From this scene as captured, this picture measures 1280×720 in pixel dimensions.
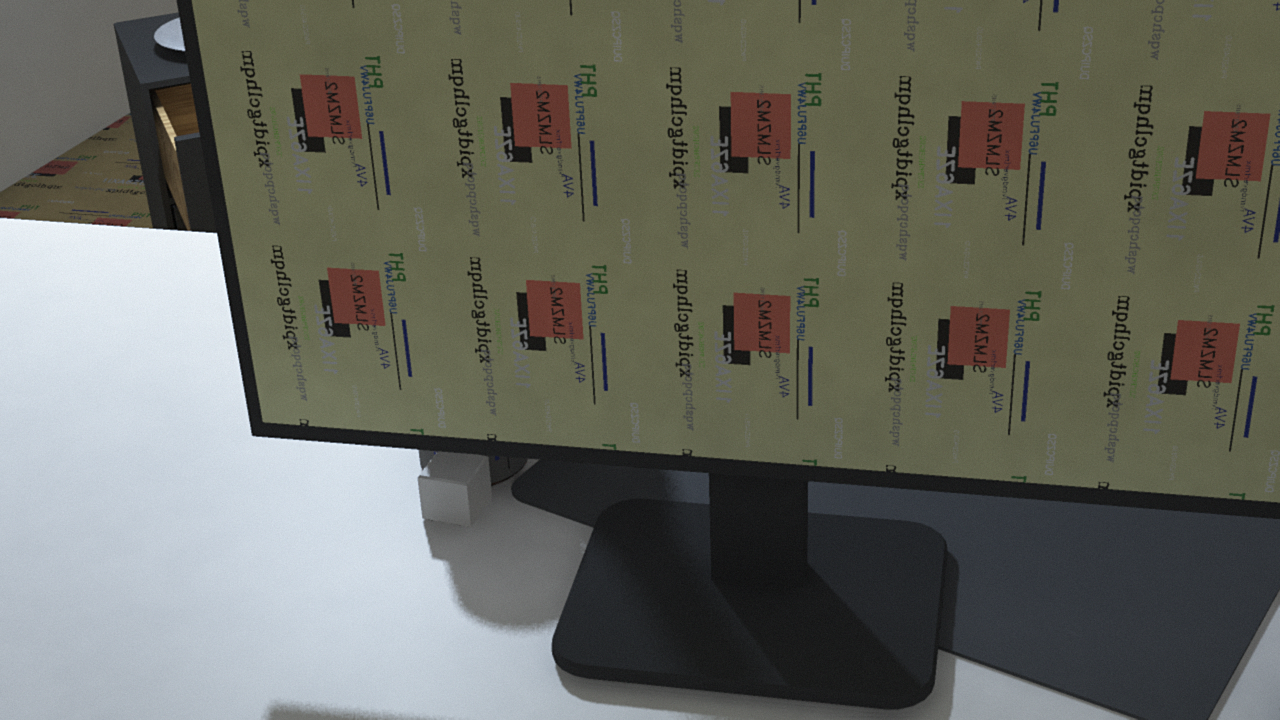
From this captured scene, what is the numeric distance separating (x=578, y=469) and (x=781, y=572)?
7.65 inches

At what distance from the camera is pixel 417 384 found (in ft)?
3.491

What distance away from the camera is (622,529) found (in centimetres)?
115.4

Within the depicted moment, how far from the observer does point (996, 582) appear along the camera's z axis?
1109 mm

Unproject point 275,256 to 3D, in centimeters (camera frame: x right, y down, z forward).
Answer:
(-20.6, -5.8, 103.9)

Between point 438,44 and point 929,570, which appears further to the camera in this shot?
point 929,570

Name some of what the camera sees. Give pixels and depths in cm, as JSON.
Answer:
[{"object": "cube", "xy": [455, 488], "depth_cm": 117.0}]

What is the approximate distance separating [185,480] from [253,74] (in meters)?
0.365

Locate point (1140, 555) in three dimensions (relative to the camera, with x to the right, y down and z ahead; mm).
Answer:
(306, 120, 1127)

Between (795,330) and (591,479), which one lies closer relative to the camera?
(795,330)

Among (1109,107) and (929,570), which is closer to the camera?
(1109,107)

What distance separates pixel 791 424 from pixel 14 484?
1.825ft

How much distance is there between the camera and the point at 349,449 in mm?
1269

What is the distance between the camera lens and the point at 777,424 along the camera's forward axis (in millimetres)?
1029

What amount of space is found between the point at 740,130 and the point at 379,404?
0.283m

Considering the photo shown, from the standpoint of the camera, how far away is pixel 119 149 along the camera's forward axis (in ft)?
13.181

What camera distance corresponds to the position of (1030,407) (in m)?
0.991

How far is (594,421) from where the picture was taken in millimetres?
1053
